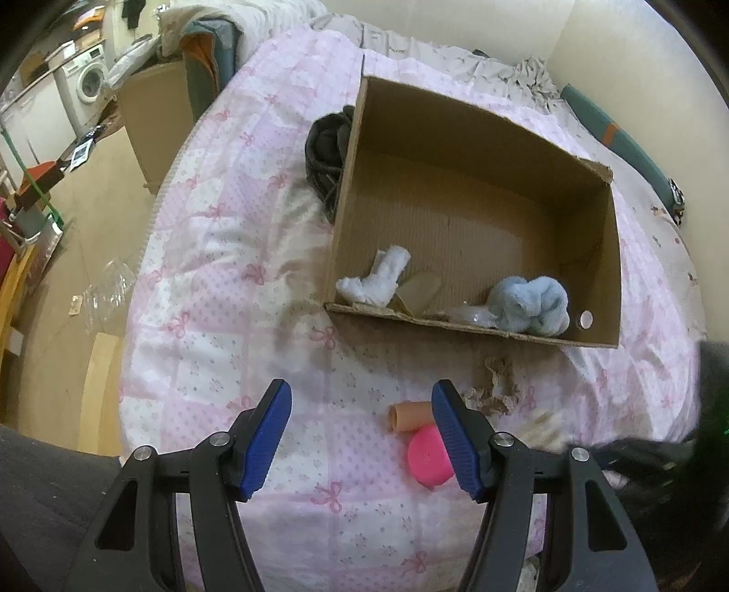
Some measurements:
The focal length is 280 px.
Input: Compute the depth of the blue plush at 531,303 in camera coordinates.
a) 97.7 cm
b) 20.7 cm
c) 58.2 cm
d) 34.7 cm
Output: b
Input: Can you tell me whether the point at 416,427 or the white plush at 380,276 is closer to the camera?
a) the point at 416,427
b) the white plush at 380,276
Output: a
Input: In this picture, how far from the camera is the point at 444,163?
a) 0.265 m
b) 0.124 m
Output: a
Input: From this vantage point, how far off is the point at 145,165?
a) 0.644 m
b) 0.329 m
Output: a
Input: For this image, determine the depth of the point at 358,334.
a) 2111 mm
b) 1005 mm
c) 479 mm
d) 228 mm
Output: d
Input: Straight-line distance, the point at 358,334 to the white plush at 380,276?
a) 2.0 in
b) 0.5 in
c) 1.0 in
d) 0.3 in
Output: a
